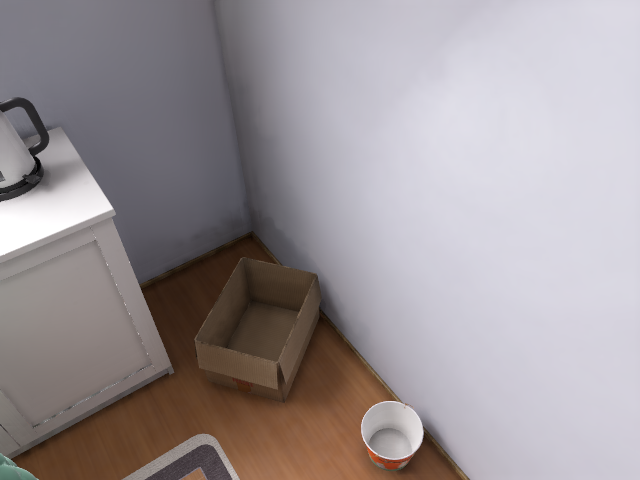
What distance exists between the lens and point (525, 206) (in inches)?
38.42

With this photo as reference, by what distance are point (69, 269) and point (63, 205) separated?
16.5cm

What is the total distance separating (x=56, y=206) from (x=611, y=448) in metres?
1.33

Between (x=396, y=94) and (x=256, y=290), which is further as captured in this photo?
(x=256, y=290)

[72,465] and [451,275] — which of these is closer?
[451,275]

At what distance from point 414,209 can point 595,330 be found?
46.2cm

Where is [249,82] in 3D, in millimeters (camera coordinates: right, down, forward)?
(-220, -491, 1757)

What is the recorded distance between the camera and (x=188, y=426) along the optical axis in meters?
1.81

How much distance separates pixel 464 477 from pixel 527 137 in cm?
113.4

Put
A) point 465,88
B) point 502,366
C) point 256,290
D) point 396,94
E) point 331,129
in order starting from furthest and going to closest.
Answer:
point 256,290 → point 331,129 → point 502,366 → point 396,94 → point 465,88

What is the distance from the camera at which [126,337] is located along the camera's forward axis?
5.577 ft

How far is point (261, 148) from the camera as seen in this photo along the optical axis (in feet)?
6.27

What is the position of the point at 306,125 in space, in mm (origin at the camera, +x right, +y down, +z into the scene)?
(-37, -315, 1552)

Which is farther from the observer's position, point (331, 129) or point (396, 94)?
point (331, 129)

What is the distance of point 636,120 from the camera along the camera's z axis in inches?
29.04

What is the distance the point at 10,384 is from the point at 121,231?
65.3 centimetres

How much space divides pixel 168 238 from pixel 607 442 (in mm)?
1623

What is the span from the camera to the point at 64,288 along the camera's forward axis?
4.803 ft

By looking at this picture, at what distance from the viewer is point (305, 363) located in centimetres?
195.9

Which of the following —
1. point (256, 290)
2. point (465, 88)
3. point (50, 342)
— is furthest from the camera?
point (256, 290)

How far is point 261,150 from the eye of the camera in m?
1.92

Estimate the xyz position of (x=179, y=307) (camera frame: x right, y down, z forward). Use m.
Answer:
(-0.537, 0.258, 2.154)

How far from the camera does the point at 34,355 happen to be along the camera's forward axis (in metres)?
1.54
